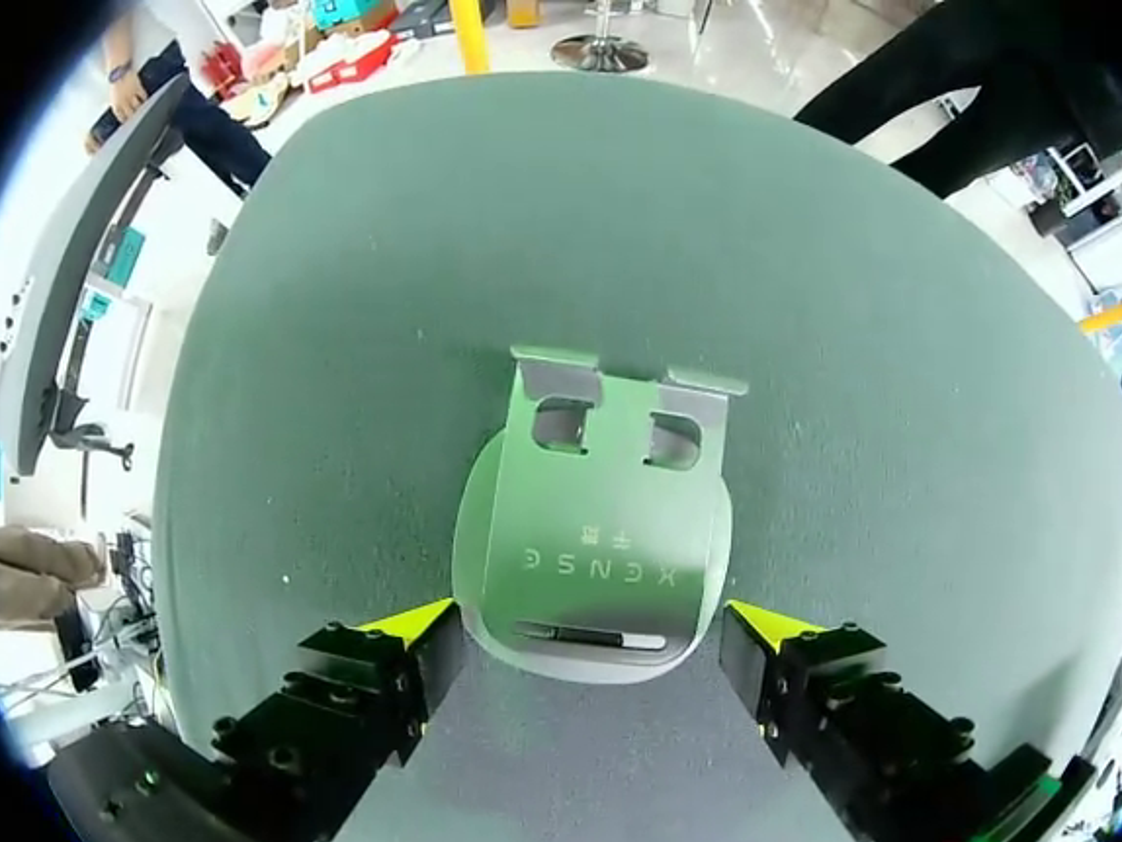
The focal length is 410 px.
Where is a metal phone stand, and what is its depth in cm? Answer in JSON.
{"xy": [593, 528], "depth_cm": 10.4}
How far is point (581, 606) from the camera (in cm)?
10.1
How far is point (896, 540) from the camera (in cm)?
12.7
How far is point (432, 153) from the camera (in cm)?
13.0
